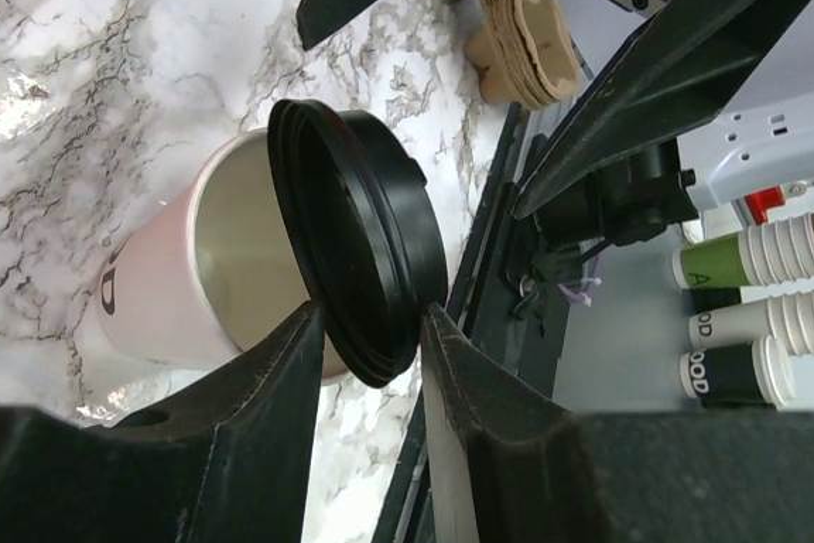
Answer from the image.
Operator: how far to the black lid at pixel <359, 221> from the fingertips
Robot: 2.6 centimeters.
